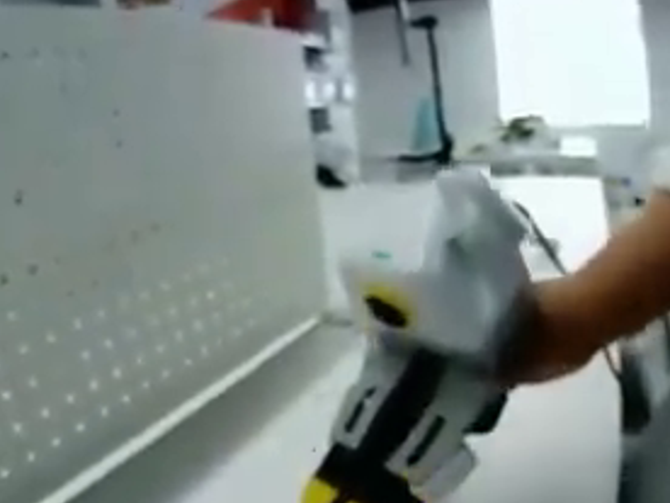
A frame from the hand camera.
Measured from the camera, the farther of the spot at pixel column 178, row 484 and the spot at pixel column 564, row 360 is the spot at pixel column 178, row 484.
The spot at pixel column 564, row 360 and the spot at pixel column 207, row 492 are 26.6 cm apart.
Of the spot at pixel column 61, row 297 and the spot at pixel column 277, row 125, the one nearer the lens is the spot at pixel column 61, row 297.
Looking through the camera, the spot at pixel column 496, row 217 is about 19.9 cm away.
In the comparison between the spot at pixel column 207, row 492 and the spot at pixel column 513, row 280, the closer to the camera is the spot at pixel column 513, row 280.
